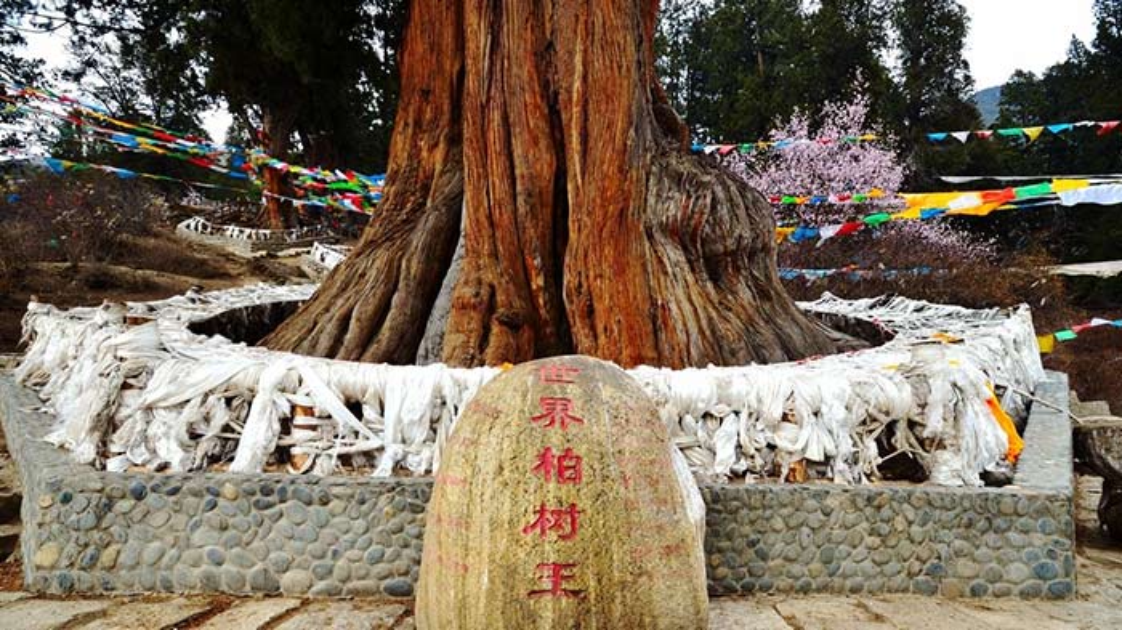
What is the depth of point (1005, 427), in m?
3.36
